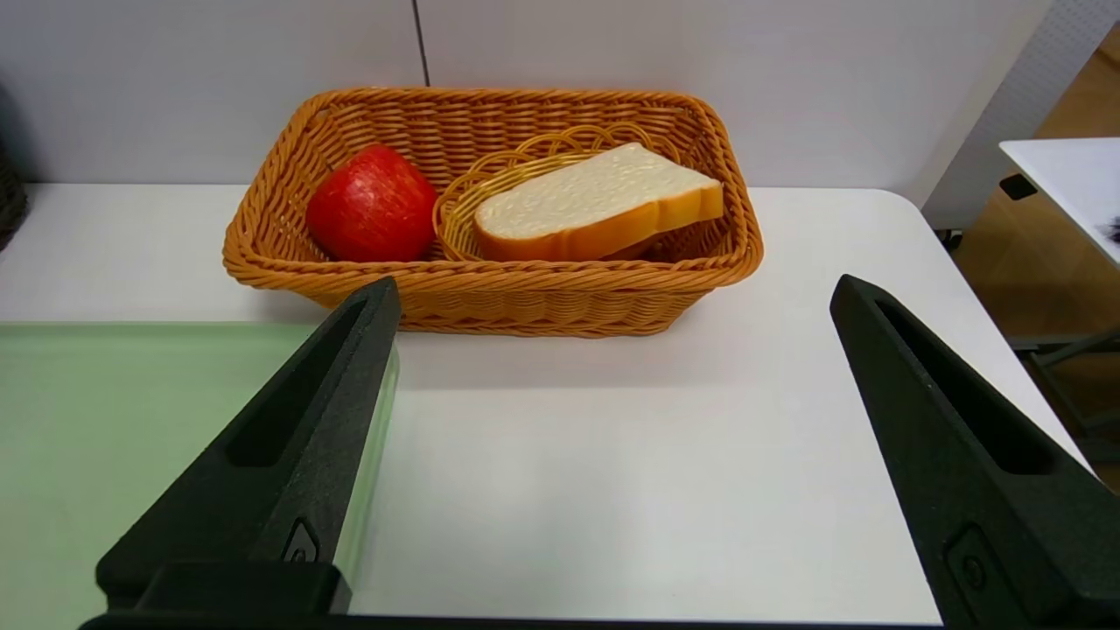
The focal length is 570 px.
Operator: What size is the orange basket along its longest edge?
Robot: 296 mm
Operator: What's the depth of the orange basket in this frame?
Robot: 327 mm
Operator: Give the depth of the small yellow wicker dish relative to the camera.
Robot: 390 mm
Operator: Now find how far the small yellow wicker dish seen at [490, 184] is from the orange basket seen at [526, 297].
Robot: 107 mm
